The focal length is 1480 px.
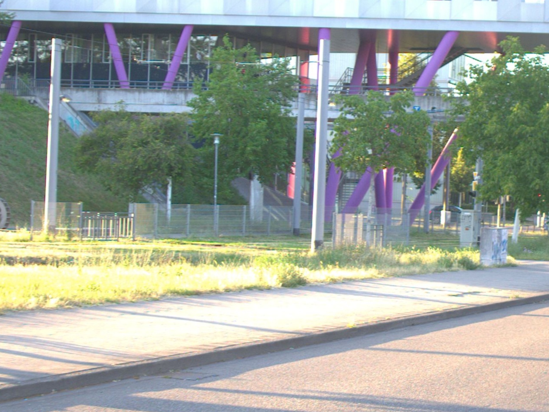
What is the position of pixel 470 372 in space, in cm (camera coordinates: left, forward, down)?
(-187, 1412, 159)

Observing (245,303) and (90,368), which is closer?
(90,368)

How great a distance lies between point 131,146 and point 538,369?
2054 inches

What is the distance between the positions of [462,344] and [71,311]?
468 cm

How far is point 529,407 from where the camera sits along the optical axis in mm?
11657

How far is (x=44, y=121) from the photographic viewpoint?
74438 millimetres

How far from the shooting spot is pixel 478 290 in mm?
26816

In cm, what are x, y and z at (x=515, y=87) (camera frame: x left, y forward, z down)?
(-917, 5623, -447)

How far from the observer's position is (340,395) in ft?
40.3

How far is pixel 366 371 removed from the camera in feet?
46.8

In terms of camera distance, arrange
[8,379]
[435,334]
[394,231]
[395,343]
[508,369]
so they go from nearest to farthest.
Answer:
[8,379] → [508,369] → [395,343] → [435,334] → [394,231]

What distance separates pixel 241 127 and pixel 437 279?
38.4m

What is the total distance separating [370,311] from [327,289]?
3.81 meters

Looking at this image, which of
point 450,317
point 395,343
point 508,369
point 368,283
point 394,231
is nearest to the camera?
point 508,369

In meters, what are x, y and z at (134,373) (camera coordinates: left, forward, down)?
(1.27, 13.42, 1.51)

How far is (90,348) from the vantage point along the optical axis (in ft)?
46.4

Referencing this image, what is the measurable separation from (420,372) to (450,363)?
1.10m

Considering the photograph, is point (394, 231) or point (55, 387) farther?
point (394, 231)

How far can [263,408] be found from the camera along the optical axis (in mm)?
11293

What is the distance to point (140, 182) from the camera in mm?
61907

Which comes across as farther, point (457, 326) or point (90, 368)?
point (457, 326)

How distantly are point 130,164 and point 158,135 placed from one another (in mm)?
1647

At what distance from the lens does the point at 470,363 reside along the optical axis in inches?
597
